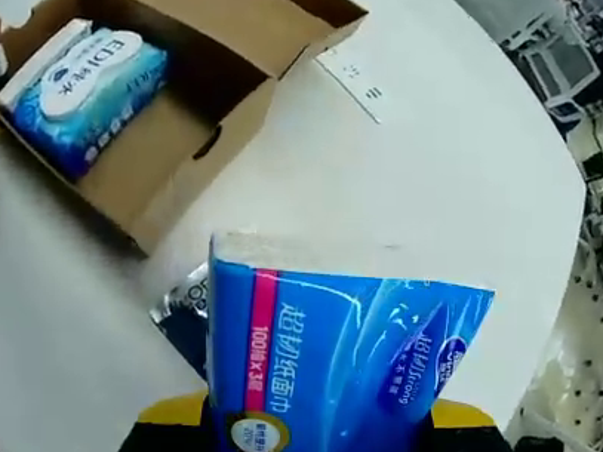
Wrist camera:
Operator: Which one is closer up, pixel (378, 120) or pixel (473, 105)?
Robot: Pixel (378, 120).
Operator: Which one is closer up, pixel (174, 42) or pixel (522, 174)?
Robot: Pixel (174, 42).
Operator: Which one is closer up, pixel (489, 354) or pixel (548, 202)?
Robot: Pixel (489, 354).
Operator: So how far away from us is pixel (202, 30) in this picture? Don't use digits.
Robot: Twenty-one centimetres.
